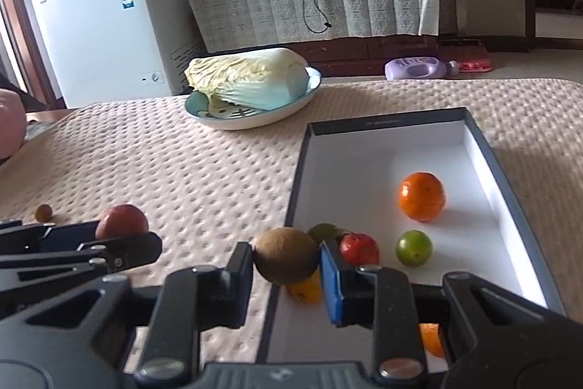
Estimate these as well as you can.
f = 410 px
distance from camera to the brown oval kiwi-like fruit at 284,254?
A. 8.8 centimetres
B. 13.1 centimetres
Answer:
B
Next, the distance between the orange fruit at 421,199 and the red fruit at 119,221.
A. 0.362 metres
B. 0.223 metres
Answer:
B
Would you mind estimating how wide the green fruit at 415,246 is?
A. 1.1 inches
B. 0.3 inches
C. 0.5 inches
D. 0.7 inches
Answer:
A
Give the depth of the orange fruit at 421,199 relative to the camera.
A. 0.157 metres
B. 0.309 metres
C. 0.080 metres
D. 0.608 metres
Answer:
B
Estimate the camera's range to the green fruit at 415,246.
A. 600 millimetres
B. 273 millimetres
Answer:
B
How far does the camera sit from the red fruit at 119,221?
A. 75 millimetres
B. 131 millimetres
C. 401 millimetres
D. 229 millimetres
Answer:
D
